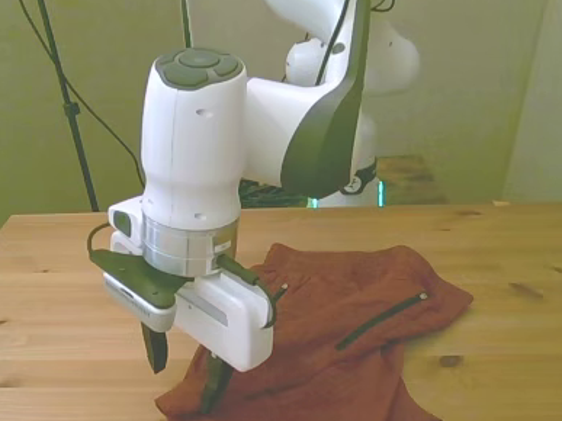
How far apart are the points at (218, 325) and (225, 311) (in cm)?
2.2
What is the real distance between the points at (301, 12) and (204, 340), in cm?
36.3
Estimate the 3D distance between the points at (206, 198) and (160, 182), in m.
0.039
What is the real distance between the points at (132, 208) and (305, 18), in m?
0.283
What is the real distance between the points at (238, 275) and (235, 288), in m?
0.013
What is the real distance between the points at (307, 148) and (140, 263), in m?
0.205
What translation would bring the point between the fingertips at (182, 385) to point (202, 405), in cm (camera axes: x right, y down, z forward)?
2.6, 1.2, -3.8
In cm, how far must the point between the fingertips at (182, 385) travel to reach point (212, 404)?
4.9
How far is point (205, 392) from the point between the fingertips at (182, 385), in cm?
5.9
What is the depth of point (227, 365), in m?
0.559
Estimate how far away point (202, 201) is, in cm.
46.5
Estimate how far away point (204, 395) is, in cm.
57.8
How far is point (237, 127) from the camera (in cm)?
44.7
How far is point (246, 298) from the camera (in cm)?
48.6
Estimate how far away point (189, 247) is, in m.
0.482
